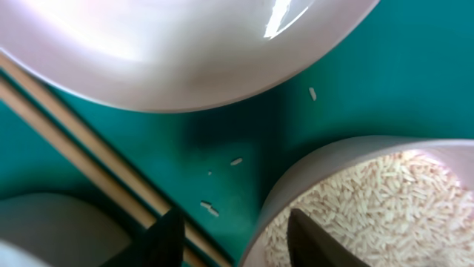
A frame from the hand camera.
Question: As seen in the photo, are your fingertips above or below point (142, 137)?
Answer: The fingertips appear below point (142, 137) in the photo.

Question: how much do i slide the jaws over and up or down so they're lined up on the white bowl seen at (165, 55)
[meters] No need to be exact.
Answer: Just 0.03 metres to the left and 0.06 metres up.

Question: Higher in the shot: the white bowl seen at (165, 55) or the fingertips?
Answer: The white bowl seen at (165, 55) is higher in the shot.

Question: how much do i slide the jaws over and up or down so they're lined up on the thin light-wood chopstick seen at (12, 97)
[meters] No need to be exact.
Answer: Just 0.11 metres to the left and 0.04 metres up.

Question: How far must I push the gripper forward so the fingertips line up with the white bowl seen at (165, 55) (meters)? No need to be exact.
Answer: Around 0.04 metres to go.

